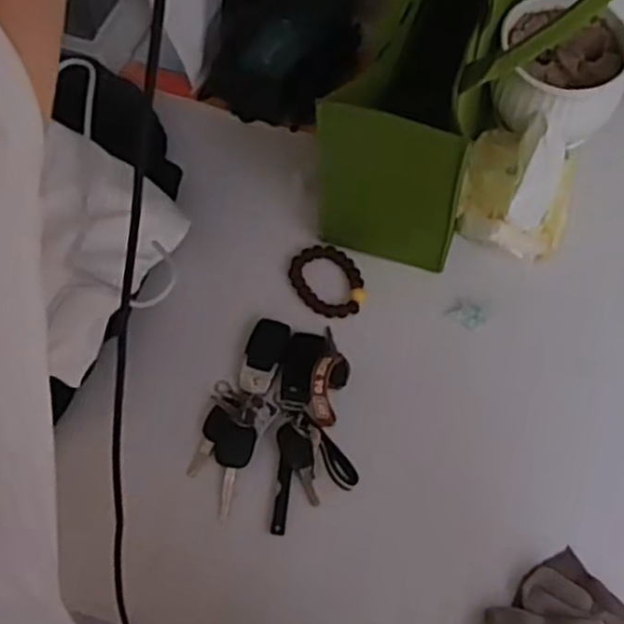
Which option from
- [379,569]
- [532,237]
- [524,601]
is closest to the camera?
[524,601]

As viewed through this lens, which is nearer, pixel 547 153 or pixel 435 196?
pixel 435 196

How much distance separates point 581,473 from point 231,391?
1.069ft

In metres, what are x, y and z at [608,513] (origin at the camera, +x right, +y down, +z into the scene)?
(0.259, 0.176, 0.627)

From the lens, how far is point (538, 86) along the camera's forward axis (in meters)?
0.716

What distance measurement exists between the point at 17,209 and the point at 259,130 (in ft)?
1.936

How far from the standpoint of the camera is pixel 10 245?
0.762ft

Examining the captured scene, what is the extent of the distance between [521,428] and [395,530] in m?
0.150

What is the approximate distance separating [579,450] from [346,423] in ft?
0.705

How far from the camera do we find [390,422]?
69.9 cm

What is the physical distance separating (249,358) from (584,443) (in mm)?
316

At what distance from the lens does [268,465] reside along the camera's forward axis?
659mm

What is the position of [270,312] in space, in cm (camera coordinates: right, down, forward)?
(-4.0, 0.0, 72.5)

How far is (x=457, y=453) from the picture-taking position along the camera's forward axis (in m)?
0.686

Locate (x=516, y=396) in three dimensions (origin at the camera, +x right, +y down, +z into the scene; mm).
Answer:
(192, 80, 688)

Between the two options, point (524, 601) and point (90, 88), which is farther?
point (90, 88)

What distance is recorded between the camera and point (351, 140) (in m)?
0.609

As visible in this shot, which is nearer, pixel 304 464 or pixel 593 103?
pixel 304 464

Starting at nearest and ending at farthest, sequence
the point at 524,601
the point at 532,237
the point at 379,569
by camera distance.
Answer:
the point at 524,601
the point at 379,569
the point at 532,237

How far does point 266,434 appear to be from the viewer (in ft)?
2.193

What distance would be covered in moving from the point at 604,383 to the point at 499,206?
19.9cm

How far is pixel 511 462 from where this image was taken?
0.671 metres

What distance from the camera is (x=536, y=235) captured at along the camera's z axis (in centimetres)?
72.4
